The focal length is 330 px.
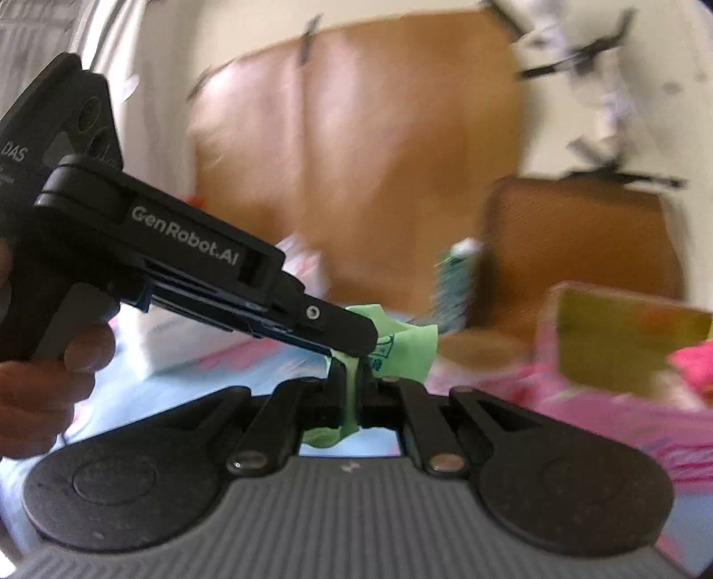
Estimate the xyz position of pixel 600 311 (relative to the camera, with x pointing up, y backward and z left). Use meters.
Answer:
(-0.034, -0.360, -0.349)

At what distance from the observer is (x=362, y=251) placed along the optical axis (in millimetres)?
592

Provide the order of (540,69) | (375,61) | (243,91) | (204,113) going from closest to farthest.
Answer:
(540,69)
(375,61)
(243,91)
(204,113)

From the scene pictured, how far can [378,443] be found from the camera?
0.695 feet

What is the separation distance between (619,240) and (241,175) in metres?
0.74

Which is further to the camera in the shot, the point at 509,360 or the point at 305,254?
the point at 305,254

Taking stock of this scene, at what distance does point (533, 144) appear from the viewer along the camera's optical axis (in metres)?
0.42

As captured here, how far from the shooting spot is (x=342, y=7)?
49.8cm

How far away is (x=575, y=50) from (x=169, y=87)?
39.38 inches

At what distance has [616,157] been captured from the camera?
35.5 centimetres

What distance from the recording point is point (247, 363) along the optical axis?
332 millimetres

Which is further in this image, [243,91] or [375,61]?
[243,91]

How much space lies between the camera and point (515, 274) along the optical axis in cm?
45.5

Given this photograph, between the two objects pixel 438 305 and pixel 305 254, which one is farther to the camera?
pixel 305 254

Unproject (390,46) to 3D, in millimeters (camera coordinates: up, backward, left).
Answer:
(423, -470, -75)

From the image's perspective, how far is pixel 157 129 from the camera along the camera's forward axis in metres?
0.76

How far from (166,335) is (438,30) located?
23.79 inches

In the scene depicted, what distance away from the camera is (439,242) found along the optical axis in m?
0.53

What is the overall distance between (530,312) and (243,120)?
0.69m

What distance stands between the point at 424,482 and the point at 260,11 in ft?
2.98

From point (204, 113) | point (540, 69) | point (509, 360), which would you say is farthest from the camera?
point (204, 113)

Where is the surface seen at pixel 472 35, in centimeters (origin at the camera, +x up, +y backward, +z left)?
(41.3, -40.3, -20.5)

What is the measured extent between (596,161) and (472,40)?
0.28m
